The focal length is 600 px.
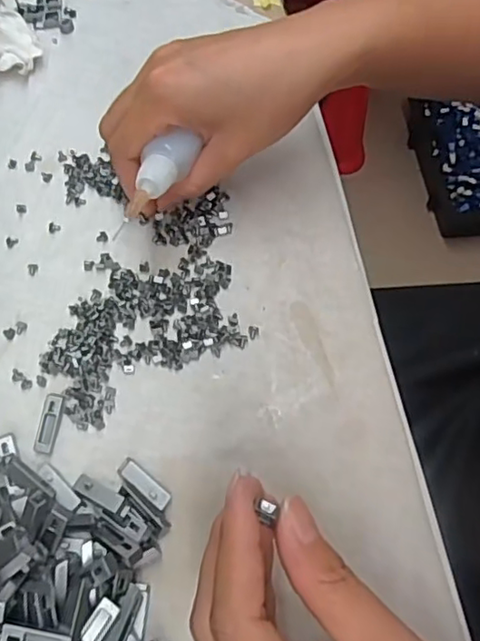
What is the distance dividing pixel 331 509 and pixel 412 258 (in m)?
0.992

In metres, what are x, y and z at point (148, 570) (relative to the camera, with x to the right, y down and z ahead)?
(-0.037, 0.097, 0.245)

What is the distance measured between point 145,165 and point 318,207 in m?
0.099

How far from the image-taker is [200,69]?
24.5 cm

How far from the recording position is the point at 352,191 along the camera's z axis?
115.5 centimetres

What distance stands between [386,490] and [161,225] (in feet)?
0.525

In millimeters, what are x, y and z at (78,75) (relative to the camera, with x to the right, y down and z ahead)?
(-98, -149, 344)

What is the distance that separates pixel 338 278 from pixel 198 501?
12.1 centimetres

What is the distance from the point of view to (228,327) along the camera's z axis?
0.926 feet

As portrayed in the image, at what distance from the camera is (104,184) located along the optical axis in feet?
1.020

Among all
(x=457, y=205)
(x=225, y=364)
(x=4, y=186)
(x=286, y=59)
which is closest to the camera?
(x=286, y=59)

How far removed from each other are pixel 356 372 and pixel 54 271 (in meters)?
0.153

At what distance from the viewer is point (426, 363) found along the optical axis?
388 millimetres

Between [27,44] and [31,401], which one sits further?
[27,44]

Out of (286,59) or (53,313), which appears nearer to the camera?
(286,59)

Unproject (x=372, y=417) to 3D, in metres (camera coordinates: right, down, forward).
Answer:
(0.056, 0.040, 0.267)

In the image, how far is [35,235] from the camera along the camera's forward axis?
30.0cm

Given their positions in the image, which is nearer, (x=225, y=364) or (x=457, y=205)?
(x=225, y=364)

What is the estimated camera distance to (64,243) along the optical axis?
0.981 feet

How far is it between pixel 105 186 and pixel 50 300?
7.0 centimetres

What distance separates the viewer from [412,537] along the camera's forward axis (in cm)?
24.9

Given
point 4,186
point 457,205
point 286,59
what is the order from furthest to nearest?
point 457,205 > point 4,186 > point 286,59

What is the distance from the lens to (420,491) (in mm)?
256
